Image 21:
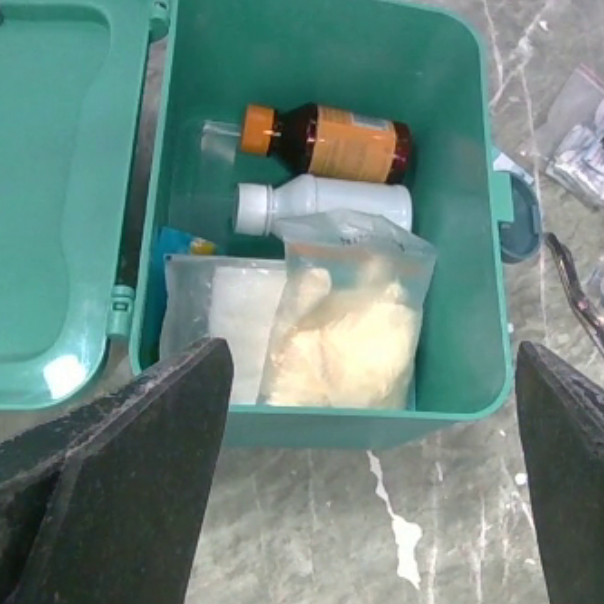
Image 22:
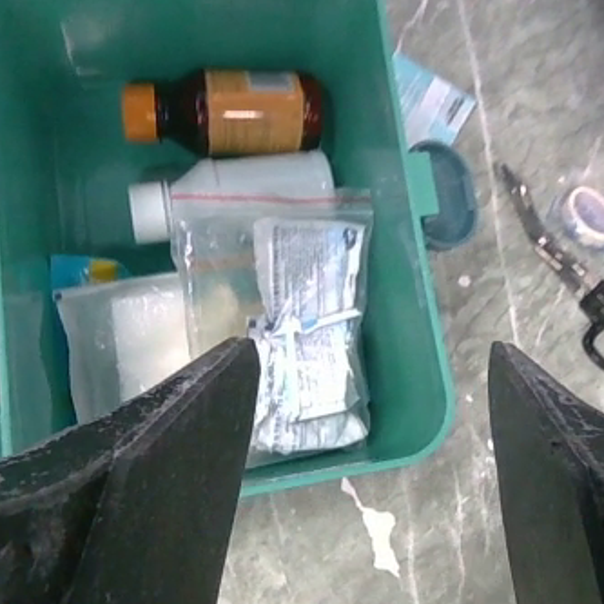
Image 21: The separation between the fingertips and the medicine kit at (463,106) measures 259 mm.
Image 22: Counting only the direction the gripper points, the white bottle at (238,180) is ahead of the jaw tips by 177 mm.
